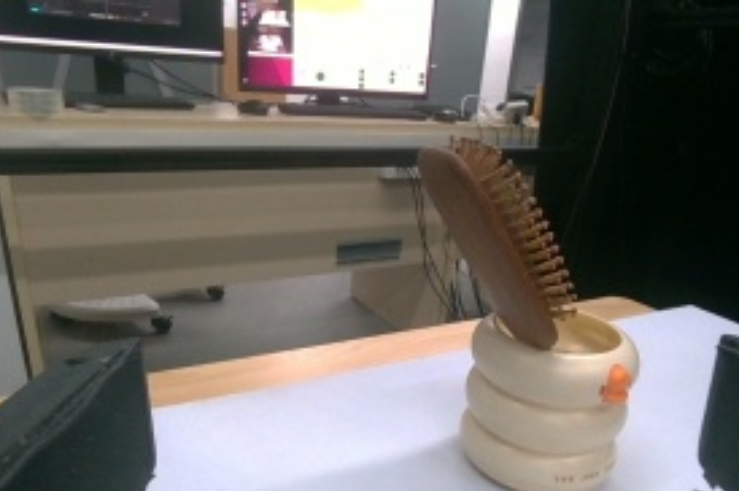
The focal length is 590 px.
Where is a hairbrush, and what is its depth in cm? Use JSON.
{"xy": [473, 182], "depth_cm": 28.2}
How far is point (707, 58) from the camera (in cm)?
140.7
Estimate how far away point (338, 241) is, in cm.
166.9
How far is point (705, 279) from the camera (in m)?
1.496
